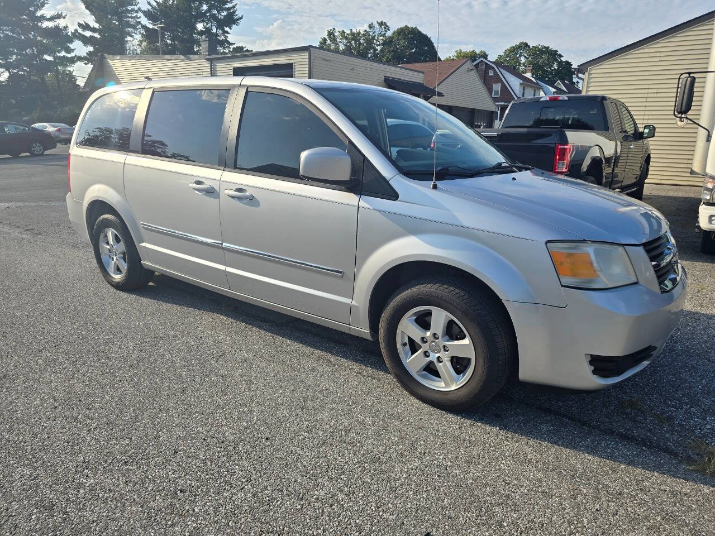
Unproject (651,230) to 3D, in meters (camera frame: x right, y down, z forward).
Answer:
(1.64, -0.21, 2.86)

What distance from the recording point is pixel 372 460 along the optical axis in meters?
2.51

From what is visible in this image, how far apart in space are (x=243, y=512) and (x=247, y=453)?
41 cm

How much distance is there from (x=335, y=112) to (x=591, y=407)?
238 centimetres

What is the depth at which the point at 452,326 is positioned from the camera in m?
2.86

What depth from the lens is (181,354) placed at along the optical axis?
3.67 metres

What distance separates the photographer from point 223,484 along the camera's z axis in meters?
2.34

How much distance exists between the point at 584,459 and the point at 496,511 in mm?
633

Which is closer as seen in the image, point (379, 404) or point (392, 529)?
point (392, 529)

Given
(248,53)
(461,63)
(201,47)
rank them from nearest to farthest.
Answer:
1. (248,53)
2. (201,47)
3. (461,63)

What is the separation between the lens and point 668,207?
988 cm

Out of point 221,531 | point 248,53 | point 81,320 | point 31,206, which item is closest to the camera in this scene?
point 221,531

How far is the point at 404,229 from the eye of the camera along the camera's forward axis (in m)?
2.91

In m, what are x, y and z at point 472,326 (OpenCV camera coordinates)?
(0.60, 0.31, 2.70)

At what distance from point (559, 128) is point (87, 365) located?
23.0 ft

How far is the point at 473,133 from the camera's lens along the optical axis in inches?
165

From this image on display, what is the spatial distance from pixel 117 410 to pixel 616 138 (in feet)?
25.0

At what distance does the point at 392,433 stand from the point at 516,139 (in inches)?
214

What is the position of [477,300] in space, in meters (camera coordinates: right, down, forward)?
(0.63, 0.17, 2.69)

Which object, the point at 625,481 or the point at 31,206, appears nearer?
the point at 625,481

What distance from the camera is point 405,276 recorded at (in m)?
3.07

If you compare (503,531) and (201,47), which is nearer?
(503,531)

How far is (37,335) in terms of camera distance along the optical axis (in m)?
3.99
